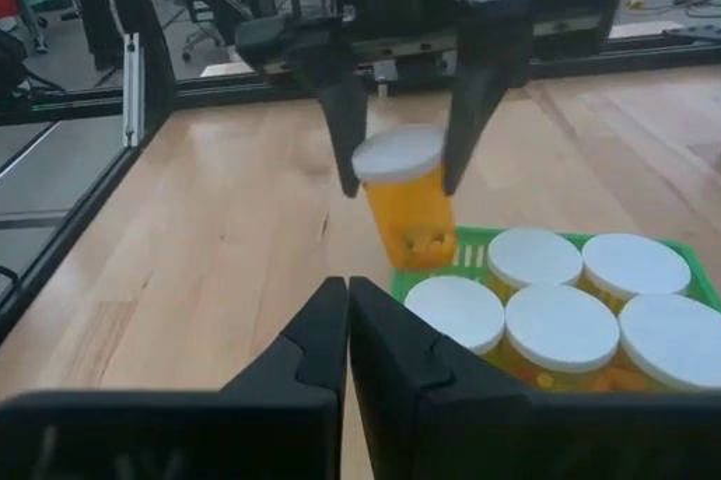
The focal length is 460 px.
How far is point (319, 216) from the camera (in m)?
0.40
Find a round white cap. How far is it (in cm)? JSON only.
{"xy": [562, 323], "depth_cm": 19.6}
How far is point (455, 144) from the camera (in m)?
0.21
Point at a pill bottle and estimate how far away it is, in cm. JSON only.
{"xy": [633, 265], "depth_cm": 22.1}
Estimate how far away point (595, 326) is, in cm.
19.2
